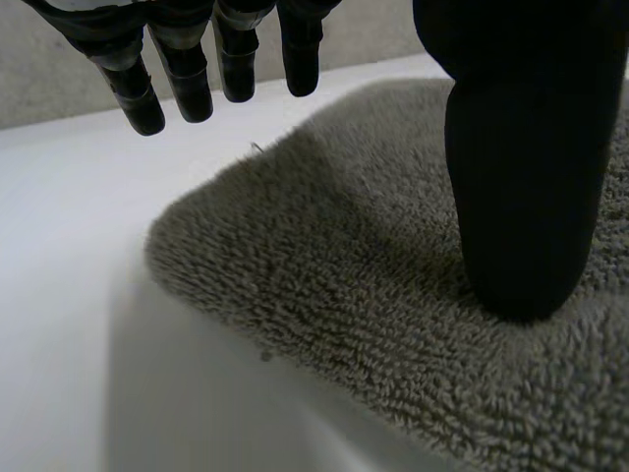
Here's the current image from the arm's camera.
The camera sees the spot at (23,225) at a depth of 0.392 m.
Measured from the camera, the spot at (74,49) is 0.561 m away.
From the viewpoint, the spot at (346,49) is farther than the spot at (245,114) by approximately 0.151 m.
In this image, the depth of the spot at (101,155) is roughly 0.502 m.
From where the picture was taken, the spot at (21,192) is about 0.435 m away.
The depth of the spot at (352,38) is 0.732 m.
